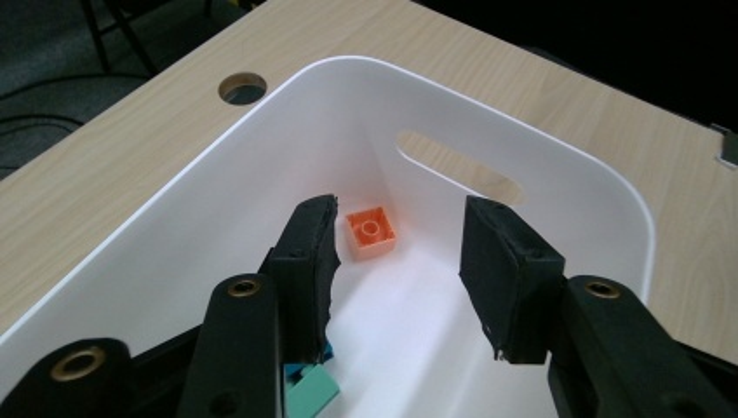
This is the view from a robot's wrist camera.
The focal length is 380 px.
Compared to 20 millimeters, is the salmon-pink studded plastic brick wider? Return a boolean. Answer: True
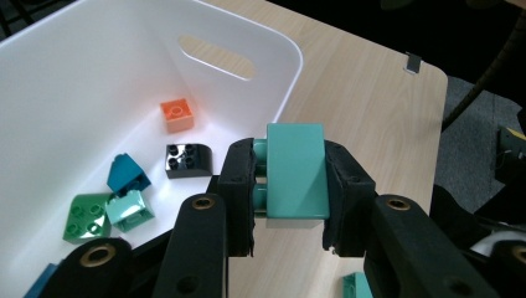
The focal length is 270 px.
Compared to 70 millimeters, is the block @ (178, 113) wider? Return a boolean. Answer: False
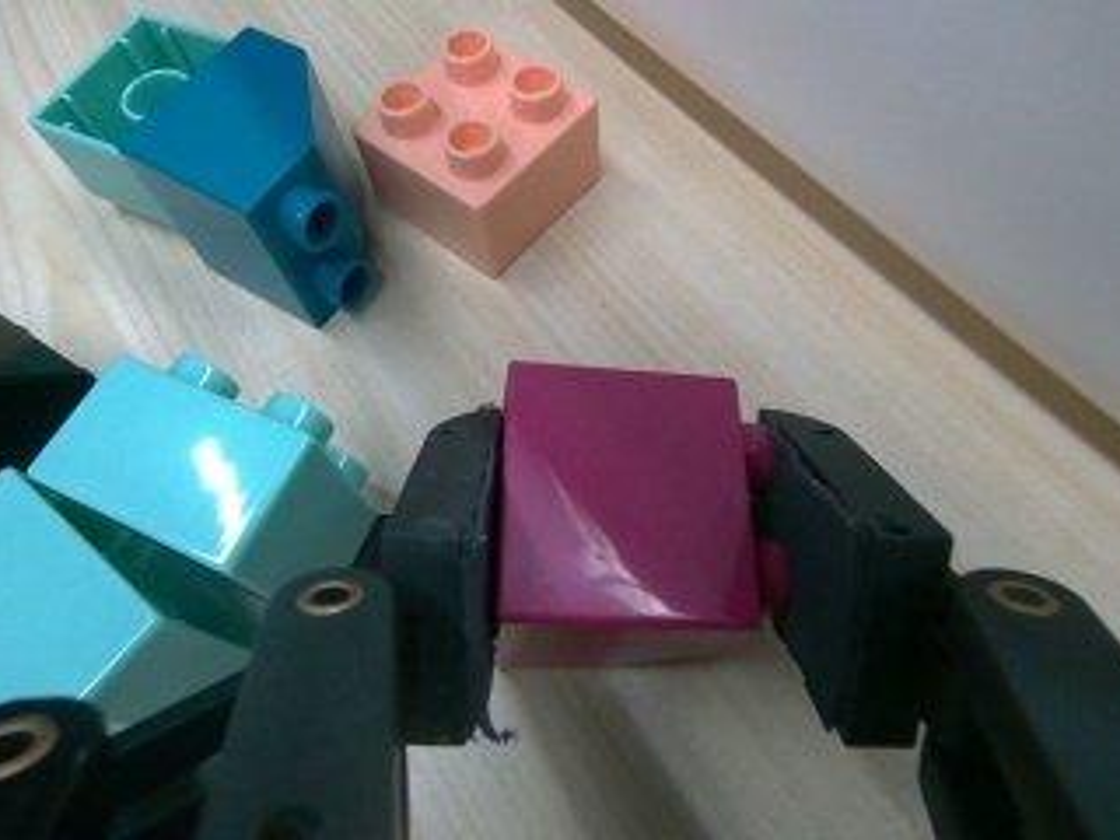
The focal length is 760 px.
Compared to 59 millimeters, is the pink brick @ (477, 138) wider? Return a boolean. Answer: False
